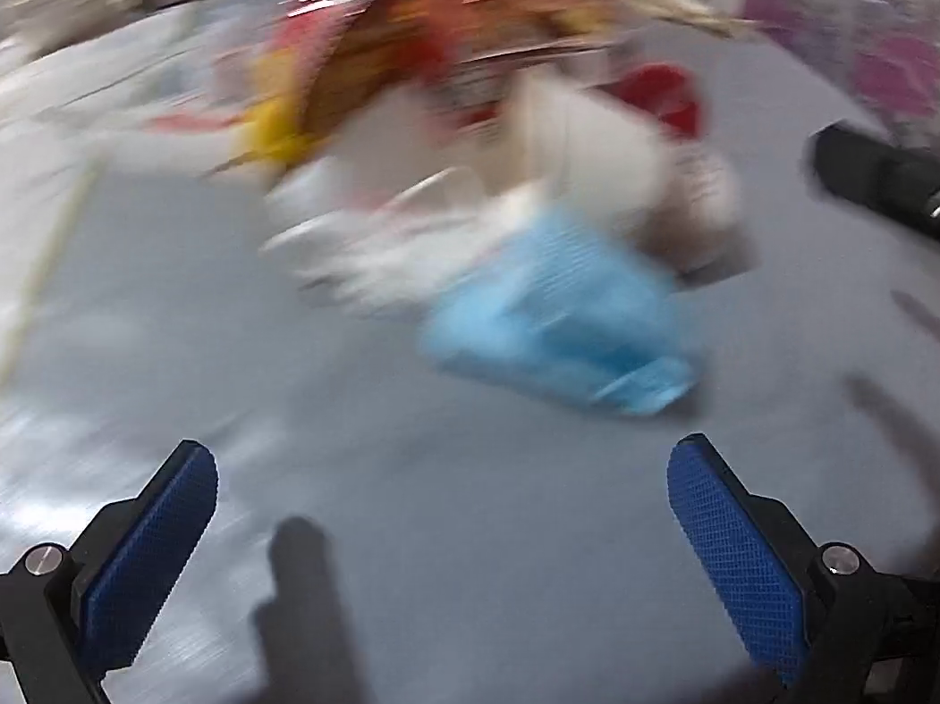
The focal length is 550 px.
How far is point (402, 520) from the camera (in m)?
0.130
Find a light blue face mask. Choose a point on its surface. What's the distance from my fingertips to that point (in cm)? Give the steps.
Where the fingertips would meet: pixel (443, 433), depth ~ 13.1 cm
Light blue face mask: pixel (565, 314), depth ~ 14.1 cm
Ahead = object depth - fingertip depth = 14.1 - 13.1 = 1.0 cm
Right of the fingertips ~ 3.2 cm
Down from the fingertips ~ -2.8 cm
Total distance = sqrt(ahead**2 + right**2 + down**2) = sqrt(1.0**2 + 3.2**2 + (-2.8)**2) = 4.4 cm
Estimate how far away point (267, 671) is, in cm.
9.9
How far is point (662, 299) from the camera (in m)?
0.152
